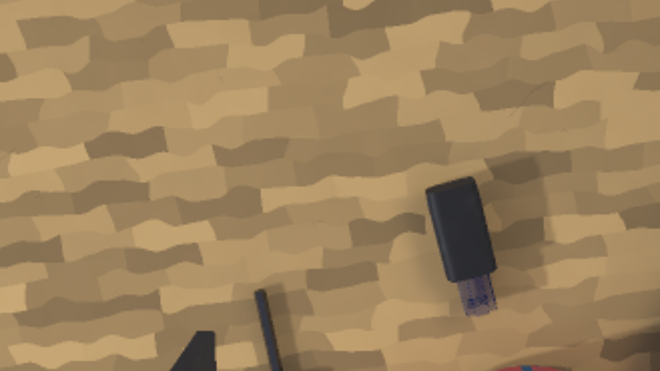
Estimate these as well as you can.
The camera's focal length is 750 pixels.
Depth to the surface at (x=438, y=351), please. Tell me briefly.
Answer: From the lens, the surface at (x=438, y=351) is about 28.3 cm away.
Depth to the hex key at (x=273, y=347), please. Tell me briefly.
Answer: From the lens, the hex key at (x=273, y=347) is about 28.0 cm away.
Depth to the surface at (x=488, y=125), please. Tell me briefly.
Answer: From the lens, the surface at (x=488, y=125) is about 26.7 cm away.
